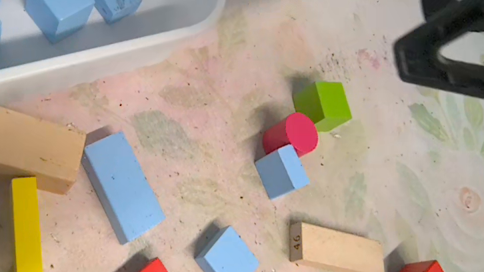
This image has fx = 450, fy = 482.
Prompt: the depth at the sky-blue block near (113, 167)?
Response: The z-distance from the camera to the sky-blue block near (113, 167) is 27.5 cm.

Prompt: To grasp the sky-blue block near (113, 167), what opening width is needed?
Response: Side to side, the width of the sky-blue block near (113, 167) is about 3.0 cm.

